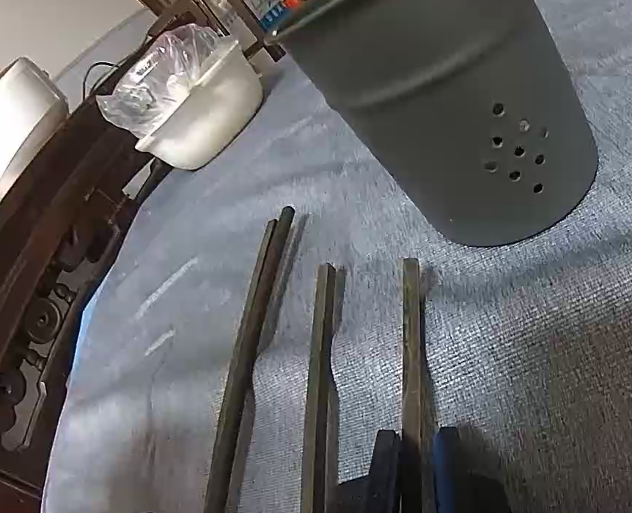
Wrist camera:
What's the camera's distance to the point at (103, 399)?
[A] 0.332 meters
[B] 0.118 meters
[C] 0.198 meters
A
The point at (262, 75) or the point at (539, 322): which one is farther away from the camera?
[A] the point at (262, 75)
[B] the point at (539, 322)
A
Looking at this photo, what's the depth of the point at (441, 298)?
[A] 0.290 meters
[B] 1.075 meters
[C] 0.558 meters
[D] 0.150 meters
D
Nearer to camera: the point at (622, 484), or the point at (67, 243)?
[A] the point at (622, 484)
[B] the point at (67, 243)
A
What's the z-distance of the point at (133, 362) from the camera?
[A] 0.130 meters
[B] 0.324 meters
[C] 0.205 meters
B
